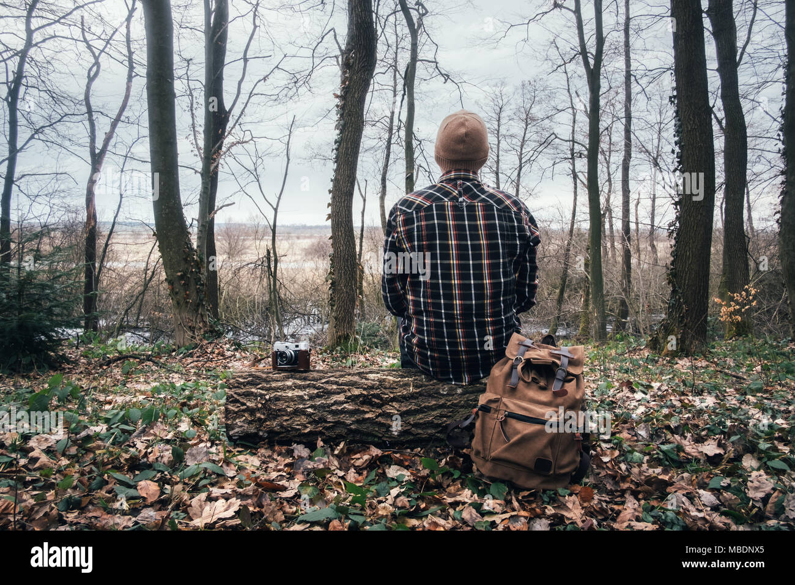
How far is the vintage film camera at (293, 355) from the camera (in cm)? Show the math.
Edges: (272, 355), (309, 355)
True span: about 28.9 cm
Span in the image = 309 - 272 = 37 px
Focal length: about 470 px
Depth = focal length * true span / span in the image = 470 * 28.9 / 37 = 367.1 cm
